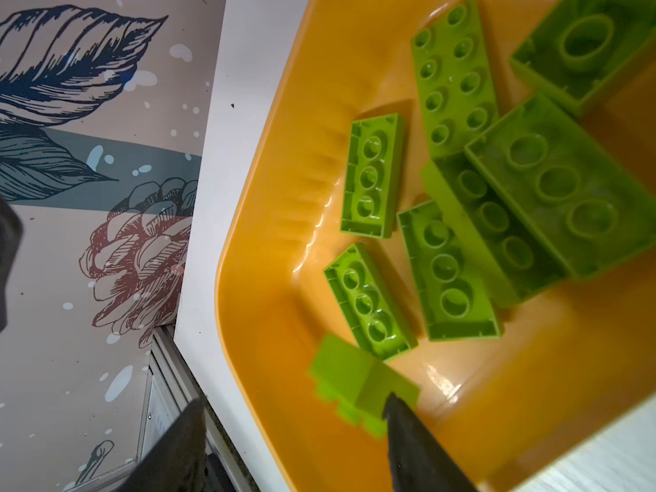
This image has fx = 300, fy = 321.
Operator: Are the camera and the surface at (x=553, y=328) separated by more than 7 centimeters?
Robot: yes
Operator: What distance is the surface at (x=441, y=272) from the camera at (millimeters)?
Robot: 152
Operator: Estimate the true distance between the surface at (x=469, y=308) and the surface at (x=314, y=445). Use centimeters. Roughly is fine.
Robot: 11
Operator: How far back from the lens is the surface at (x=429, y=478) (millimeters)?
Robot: 66
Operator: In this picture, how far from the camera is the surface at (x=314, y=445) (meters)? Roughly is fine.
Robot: 0.17
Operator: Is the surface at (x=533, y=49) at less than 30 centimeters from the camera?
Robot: yes
